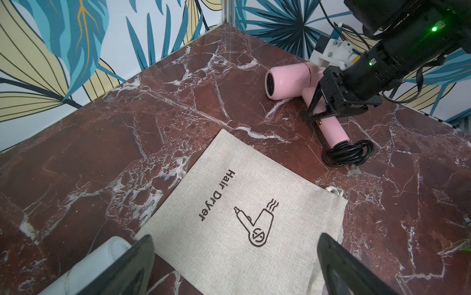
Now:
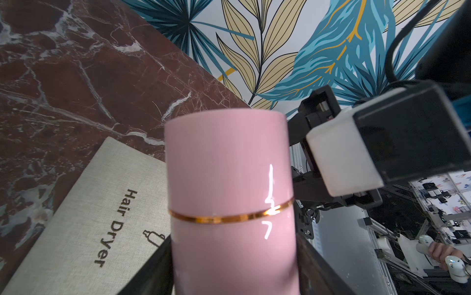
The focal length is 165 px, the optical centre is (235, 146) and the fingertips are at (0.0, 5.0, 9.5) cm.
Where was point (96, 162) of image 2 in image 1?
[212, 145]
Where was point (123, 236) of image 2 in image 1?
[219, 205]
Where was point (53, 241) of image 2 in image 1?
[182, 191]
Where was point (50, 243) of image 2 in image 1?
[180, 191]
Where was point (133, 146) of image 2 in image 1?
[239, 138]
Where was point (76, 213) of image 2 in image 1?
[195, 177]
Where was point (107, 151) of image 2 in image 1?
[220, 138]
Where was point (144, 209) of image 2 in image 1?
[238, 188]
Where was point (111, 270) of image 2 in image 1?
[207, 227]
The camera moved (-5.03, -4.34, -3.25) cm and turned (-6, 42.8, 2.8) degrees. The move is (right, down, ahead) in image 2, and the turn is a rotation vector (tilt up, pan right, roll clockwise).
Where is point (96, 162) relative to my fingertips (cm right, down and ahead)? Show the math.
In image 1: (212, 145)
Lens distortion: small
With the camera's turn undone = (212, 145) rotated by (6, -42.8, -2.8) degrees = (31, 127)
Shift in x = 31 - 96 = -65 px
Pixels from centre = 31 - 235 = -204 px
Depth = (focal length * move right - pixels from centre * move ahead) / shift = (165 * (-5.03) - (-204) * (-3.25)) / (-65) = (-829.95 - 663) / (-65) = -1492.95 / (-65) = 23.0 cm
Right of the camera ~ -19.4 cm
Down from the camera ~ 2.0 cm
Offset = (right, down, depth) - fingertips = (-19.4, 2.0, 23.0) - (0.0, 5.0, 9.5) = (-19.4, -3.0, 13.5) cm
Would closing now pinch that exact spot? no
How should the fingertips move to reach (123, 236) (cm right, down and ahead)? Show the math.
In image 1: (219, 205)
Lens distortion: small
With the camera's turn undone = (219, 205) rotated by (6, -42.8, -2.8) degrees = (59, 213)
Shift in x = 59 - 123 = -64 px
Pixels from centre = 59 - 235 = -176 px
Depth = (focal length * move right - pixels from centre * move ahead) / shift = (165 * (-5.03) - (-176) * (-3.25)) / (-64) = (-829.95 - 572) / (-64) = -1401.95 / (-64) = 21.9 cm
Right of the camera ~ -14.8 cm
Down from the camera ~ 11.2 cm
Offset = (right, down, depth) - fingertips = (-14.8, 11.2, 21.9) - (0.0, 5.0, 9.5) = (-14.8, 6.2, 12.4) cm
Would closing now pinch that exact spot? no
